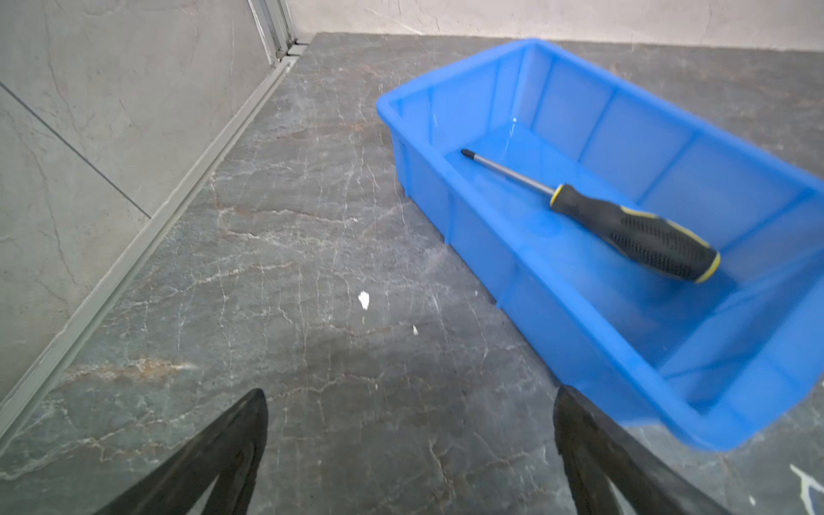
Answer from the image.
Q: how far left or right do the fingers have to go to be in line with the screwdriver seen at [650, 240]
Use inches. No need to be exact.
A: 5 inches to the right
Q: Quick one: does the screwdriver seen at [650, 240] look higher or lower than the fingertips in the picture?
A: Higher
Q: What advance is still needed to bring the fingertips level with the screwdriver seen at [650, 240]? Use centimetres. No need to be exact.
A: About 8 centimetres
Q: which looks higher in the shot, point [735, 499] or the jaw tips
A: The jaw tips
